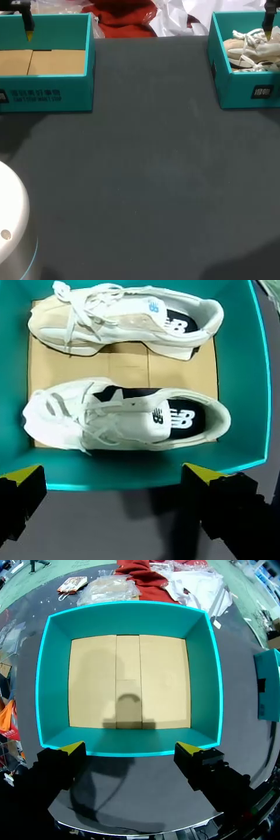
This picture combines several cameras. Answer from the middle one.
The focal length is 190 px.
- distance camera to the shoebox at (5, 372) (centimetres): 22.6
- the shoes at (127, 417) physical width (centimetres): 7.8
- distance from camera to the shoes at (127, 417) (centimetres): 22.8
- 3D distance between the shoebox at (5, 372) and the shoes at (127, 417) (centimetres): 17.1
